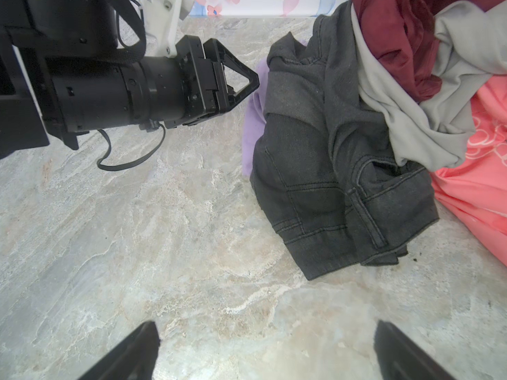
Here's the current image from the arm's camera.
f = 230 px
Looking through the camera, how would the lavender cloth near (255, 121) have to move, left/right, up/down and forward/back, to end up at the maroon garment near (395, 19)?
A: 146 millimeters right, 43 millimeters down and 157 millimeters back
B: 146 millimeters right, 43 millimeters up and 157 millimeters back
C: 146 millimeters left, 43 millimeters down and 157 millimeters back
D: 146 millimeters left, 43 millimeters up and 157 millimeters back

B: 146 millimeters right, 43 millimeters up and 157 millimeters back

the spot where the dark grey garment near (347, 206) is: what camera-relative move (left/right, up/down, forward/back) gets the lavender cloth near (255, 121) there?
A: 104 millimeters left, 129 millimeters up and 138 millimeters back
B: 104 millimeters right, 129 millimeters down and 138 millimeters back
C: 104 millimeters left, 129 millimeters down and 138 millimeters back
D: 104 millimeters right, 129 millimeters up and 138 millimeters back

B: 104 millimeters right, 129 millimeters down and 138 millimeters back

